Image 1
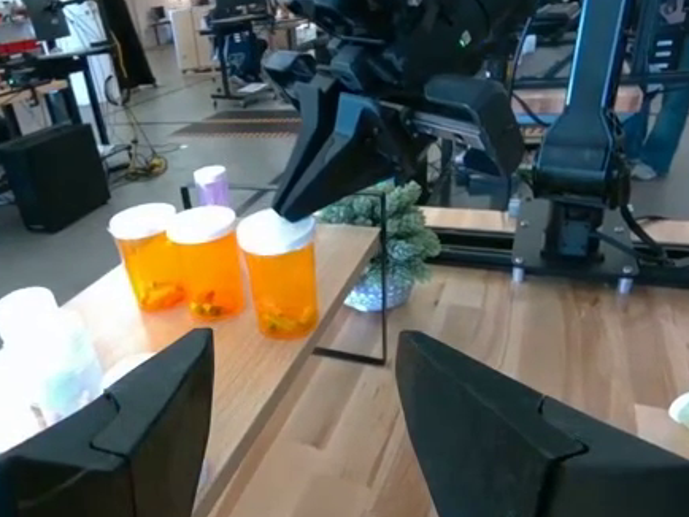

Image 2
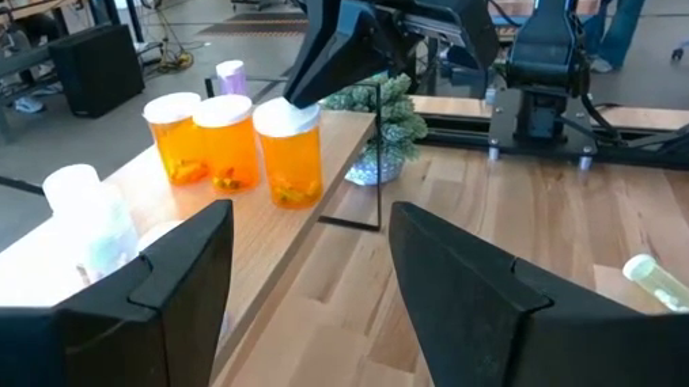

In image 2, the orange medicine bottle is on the left.
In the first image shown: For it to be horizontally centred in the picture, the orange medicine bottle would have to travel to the right.
